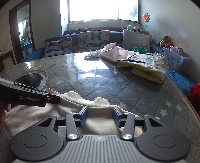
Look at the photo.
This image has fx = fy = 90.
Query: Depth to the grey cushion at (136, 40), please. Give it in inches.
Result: 62.0 in
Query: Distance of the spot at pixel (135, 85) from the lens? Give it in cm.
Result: 25.8 cm
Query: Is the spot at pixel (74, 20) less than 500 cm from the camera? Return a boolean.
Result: True
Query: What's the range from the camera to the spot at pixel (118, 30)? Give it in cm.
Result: 191.9 cm
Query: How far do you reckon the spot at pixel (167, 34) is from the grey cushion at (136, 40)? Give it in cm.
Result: 68.9 cm
